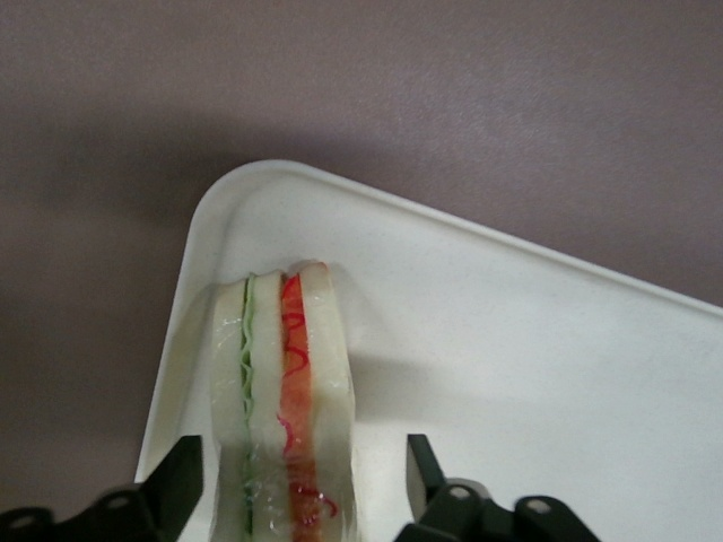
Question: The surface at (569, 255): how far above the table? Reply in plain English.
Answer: It's 0.0 cm up.

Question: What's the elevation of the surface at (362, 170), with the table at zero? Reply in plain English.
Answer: It's 0.0 cm up.

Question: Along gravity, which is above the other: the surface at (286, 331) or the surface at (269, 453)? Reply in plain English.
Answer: It's the surface at (269, 453).

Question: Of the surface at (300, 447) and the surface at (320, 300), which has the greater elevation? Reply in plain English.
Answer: The surface at (300, 447) is higher.

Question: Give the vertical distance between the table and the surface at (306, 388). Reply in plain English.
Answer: It's 4.3 cm up.

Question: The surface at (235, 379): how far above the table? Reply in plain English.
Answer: It's 3.8 cm up.

